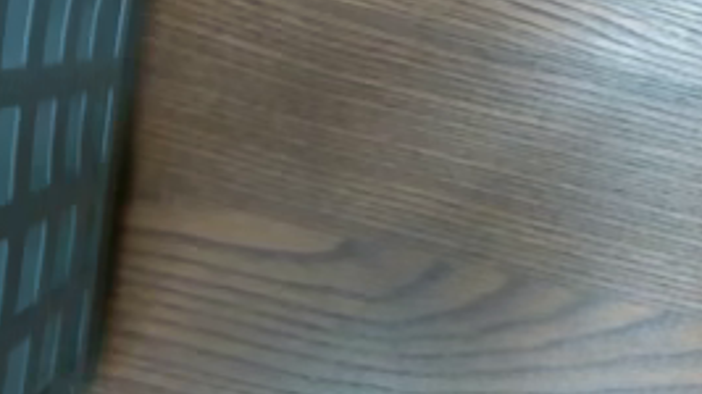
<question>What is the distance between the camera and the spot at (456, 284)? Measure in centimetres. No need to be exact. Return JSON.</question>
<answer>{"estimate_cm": 35}</answer>
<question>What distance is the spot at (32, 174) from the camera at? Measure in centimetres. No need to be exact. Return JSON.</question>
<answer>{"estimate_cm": 27}</answer>
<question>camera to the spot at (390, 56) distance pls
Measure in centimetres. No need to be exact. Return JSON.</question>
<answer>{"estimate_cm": 34}</answer>
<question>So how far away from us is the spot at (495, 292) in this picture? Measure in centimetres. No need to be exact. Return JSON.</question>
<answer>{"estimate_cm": 35}</answer>
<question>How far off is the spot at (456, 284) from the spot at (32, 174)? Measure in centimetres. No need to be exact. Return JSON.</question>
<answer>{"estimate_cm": 16}</answer>
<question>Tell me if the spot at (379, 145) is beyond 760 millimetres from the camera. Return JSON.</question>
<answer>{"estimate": false}</answer>
